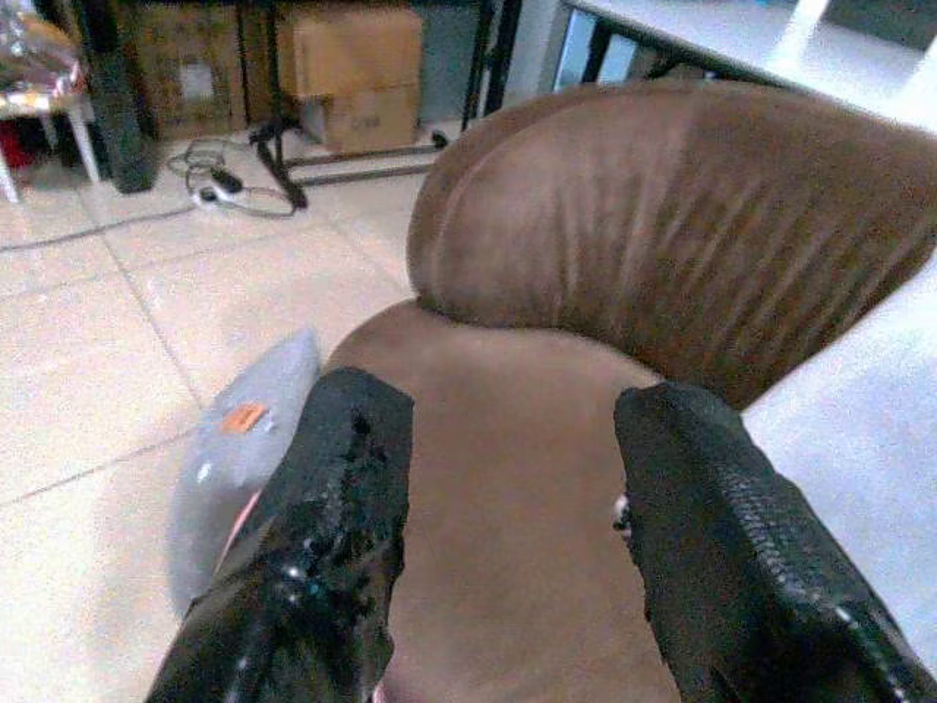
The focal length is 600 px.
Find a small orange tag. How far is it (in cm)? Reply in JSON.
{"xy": [242, 418], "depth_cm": 68.9}
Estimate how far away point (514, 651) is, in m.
0.494
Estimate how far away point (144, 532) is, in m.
0.936
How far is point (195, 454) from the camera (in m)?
0.706
